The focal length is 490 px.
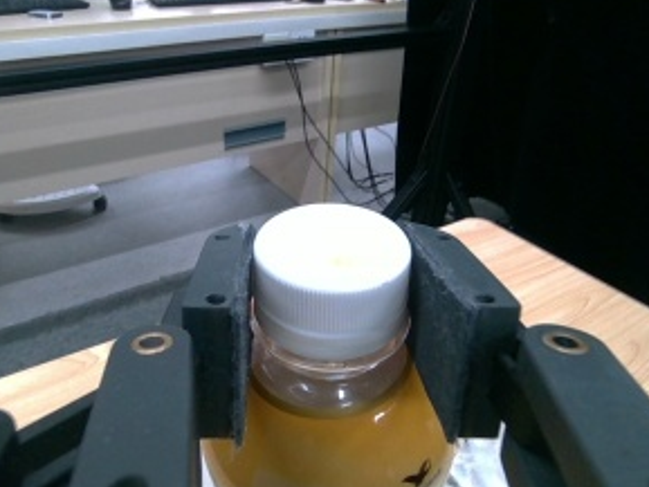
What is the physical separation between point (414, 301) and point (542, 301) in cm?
48.6

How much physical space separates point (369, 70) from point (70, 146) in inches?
38.44

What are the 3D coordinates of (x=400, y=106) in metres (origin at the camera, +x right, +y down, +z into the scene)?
(0.211, -0.388, 1.399)

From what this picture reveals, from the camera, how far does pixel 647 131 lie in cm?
124.2

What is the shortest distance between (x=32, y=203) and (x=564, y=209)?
172.9 centimetres

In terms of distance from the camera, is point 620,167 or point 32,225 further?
point 32,225

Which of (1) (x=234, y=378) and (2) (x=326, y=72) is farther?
(2) (x=326, y=72)

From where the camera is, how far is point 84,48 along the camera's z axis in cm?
107.0

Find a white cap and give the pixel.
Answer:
[331,274]

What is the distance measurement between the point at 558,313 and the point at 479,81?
42.96 inches

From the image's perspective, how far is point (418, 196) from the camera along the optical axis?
1.568 metres

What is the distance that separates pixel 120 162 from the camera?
1.323m

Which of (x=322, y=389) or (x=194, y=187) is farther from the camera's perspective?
(x=194, y=187)

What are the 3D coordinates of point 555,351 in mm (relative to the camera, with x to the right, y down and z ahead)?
(30, 14, 67)

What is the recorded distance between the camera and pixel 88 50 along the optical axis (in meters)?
1.078

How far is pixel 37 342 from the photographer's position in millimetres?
1234

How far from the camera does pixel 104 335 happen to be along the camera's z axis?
1275 mm

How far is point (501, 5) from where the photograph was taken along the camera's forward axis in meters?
1.347
